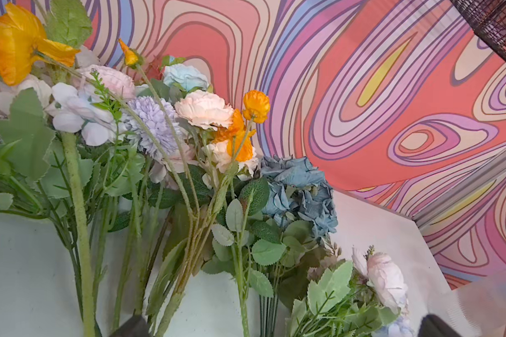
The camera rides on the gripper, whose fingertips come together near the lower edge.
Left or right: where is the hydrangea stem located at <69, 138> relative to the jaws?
left
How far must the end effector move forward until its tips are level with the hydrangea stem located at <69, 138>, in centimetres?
16.2 cm
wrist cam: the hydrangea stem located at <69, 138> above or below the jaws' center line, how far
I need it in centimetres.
up: 0.9 cm
